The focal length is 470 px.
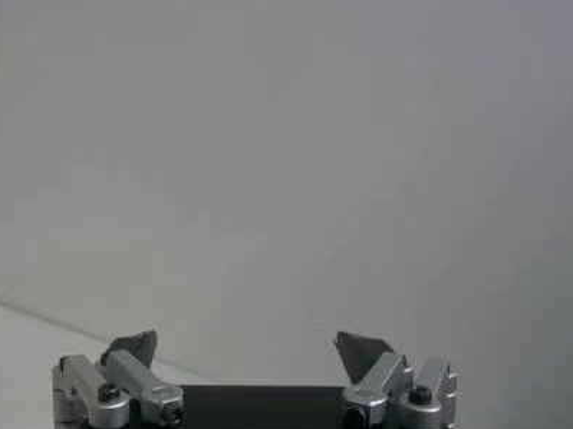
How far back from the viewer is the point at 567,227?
1.599 ft

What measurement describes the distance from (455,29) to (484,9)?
0.097 ft

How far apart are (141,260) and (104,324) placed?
95 millimetres

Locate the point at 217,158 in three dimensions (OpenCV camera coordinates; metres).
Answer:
(-0.076, -0.061, 0.509)

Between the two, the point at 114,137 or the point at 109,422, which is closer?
the point at 109,422

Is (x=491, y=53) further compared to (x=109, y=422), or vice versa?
(x=491, y=53)

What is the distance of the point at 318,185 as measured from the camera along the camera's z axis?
19.78 inches

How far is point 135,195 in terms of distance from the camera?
0.519 m

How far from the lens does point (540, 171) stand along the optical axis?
0.484 meters

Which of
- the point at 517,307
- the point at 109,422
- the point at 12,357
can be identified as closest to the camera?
the point at 109,422

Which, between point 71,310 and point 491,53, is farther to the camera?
point 71,310

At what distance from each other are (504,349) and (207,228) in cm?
33.2

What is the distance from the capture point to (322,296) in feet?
1.683

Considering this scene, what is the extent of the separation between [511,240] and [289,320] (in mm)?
237

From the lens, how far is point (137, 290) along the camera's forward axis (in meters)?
0.529

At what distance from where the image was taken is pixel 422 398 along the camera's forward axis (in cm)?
15.5

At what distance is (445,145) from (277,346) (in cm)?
27.3

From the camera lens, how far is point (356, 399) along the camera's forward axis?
152 mm

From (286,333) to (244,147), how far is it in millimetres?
209

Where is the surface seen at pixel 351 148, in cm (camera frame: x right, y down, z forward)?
(6.4, -6.7, 49.6)

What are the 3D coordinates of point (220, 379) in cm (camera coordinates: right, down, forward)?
(-7.7, 19.1, 53.2)

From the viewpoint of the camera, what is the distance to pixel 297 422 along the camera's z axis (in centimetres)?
14.6

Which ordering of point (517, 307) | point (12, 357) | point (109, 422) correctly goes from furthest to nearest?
point (517, 307)
point (12, 357)
point (109, 422)
